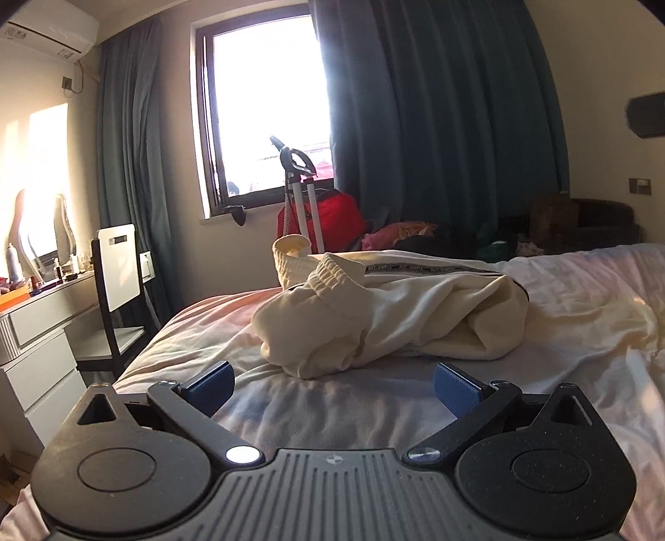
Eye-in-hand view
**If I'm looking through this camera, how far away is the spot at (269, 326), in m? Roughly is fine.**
0.38 m

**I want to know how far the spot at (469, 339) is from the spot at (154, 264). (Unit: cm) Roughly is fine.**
180 cm

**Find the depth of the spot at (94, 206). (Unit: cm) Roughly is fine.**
147 cm

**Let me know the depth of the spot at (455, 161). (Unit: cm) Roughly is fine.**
157 cm

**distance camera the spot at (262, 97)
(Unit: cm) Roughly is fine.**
163 cm

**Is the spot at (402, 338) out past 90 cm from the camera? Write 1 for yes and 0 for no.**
0

